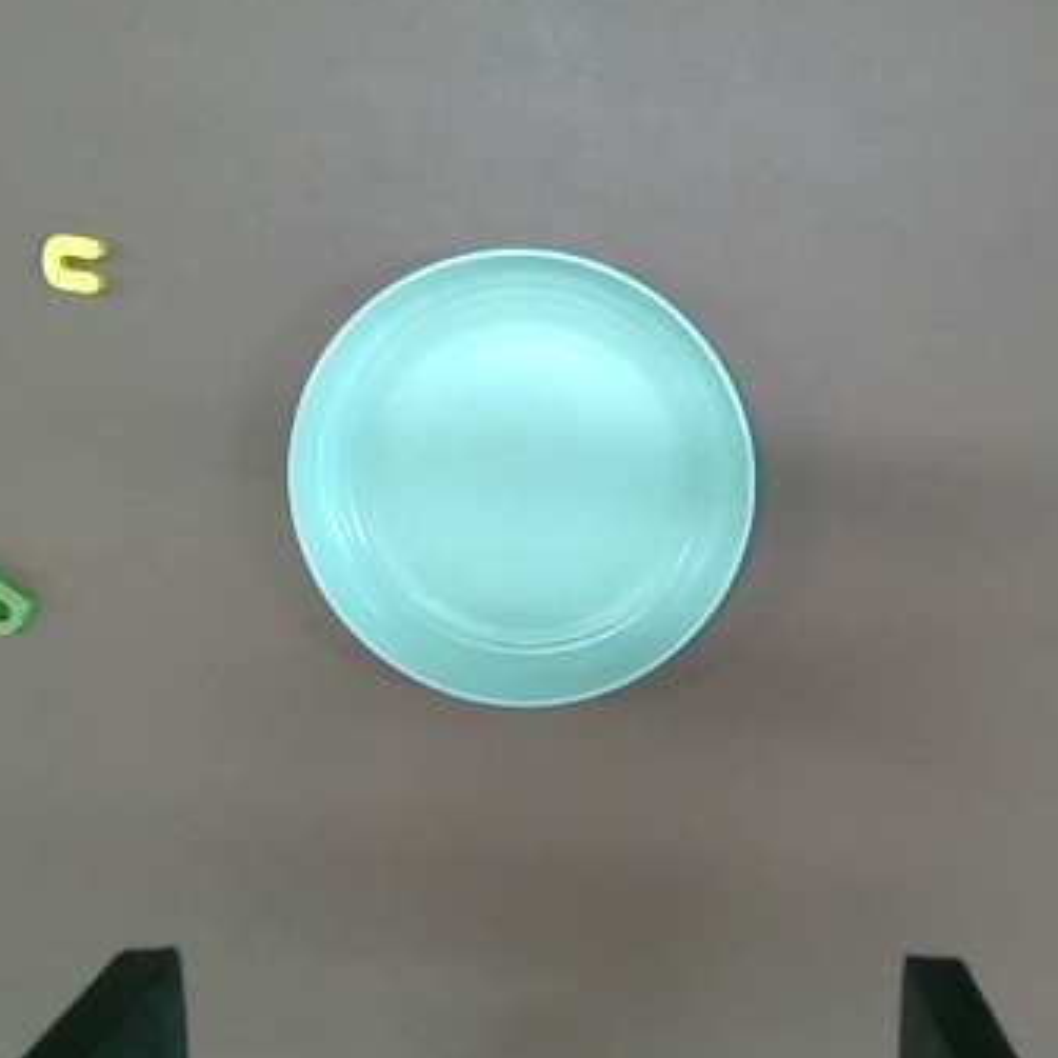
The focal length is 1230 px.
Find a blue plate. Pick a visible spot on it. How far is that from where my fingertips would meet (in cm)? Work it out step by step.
Where the fingertips would meet: at (556, 986), depth ≈ 16.4 cm
Blue plate: at (519, 475), depth ≈ 54.1 cm
Forward = object depth − fingertip depth = 54.1 − 16.4 = 37.7 cm
Right of the fingertips ≈ -4.1 cm
Down from the fingertips ≈ -8.9 cm
Straight-line distance = √(forward² + right² + down²) = √(37.7² + (-4.1)² + (-8.9)²) = 39.0 cm
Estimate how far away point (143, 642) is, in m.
0.565
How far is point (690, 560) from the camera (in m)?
0.541
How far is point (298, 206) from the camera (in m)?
0.520
